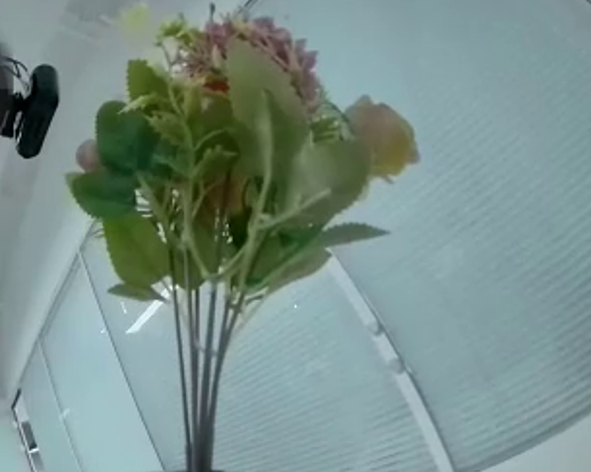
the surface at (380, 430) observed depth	0.666 metres
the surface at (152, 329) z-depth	1.052 metres
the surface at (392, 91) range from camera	0.812 metres
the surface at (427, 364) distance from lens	0.667 metres
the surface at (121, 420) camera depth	1.066 metres
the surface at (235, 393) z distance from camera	0.848 metres
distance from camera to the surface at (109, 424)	1.102 metres
